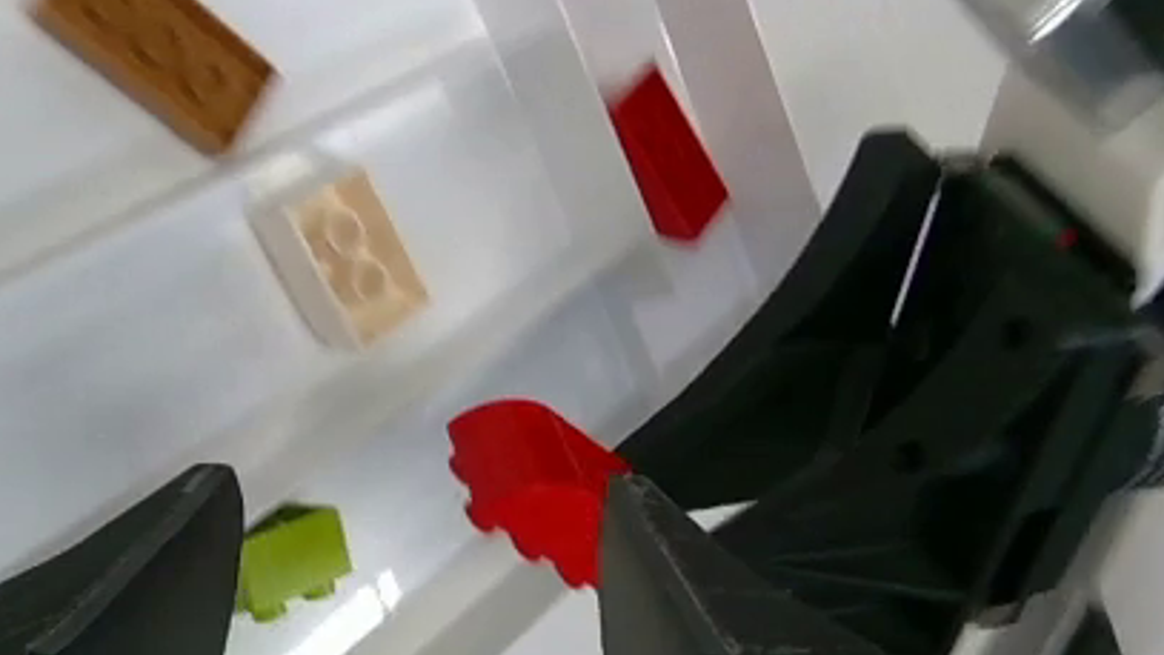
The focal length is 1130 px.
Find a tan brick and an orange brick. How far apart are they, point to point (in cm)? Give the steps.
Tan brick: pixel (341, 255), depth ≈ 32.3 cm
Orange brick: pixel (155, 30), depth ≈ 30.5 cm
Gap in the image plane ≈ 7.7 cm
Depth gap = 32.3 - 30.5 = 1.8 cm
Distance = √(gap in the image plane² + depth gap²) = √(7.7² + 1.8²) = 7.9 cm
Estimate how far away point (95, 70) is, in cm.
30.2
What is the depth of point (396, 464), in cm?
35.7
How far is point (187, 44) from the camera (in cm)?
31.2
